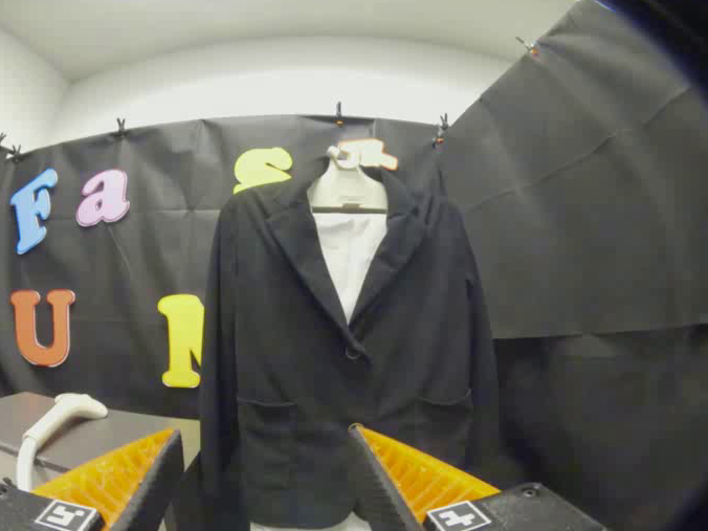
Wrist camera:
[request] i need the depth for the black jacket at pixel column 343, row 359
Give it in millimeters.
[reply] 442
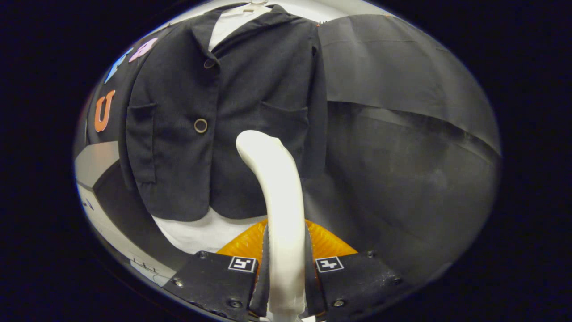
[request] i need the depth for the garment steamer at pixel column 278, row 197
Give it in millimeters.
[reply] 115
